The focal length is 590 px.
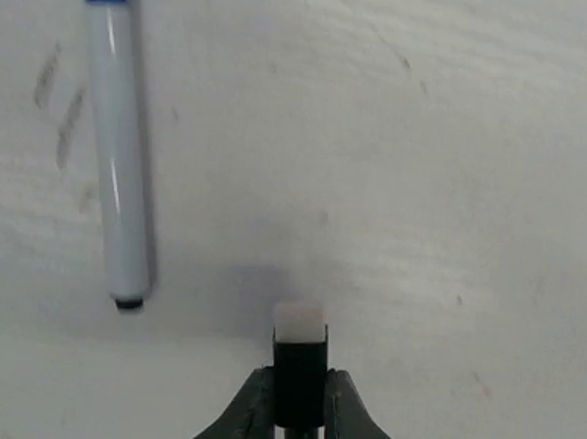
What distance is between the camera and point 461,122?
0.486 feet

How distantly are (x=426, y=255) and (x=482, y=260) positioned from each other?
0.016 meters

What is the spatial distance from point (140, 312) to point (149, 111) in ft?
0.172

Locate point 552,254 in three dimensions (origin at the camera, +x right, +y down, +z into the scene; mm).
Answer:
(73, 10, 161)

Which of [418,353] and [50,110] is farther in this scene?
[418,353]

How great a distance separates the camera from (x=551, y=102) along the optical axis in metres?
0.148

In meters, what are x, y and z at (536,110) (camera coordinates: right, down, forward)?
(0.061, -0.028, 0.148)

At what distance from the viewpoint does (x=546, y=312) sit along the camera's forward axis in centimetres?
16.7

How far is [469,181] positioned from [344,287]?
0.043 metres

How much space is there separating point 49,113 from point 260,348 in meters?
0.079

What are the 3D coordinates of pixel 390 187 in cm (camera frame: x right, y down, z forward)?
(2.5, -0.8, 15.2)

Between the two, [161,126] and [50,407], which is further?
[50,407]

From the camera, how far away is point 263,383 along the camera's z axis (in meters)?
0.130

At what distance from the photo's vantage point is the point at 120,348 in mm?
161

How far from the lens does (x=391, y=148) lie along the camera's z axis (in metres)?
0.149

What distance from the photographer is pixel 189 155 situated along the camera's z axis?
0.147 metres

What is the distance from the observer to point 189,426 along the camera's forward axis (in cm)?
17.1

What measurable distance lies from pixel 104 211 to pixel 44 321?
37 mm

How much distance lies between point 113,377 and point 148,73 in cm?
8.2

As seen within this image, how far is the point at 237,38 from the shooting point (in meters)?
0.139

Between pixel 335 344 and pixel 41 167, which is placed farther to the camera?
pixel 335 344
